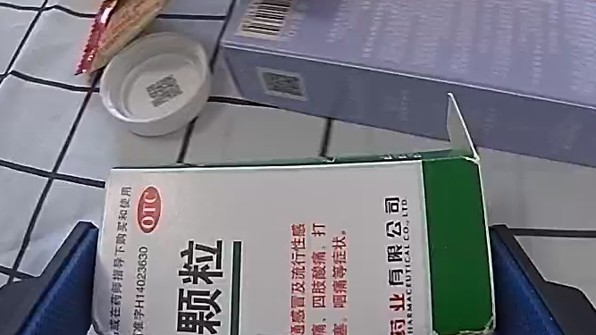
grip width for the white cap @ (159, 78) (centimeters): 4
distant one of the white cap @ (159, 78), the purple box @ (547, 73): white cap
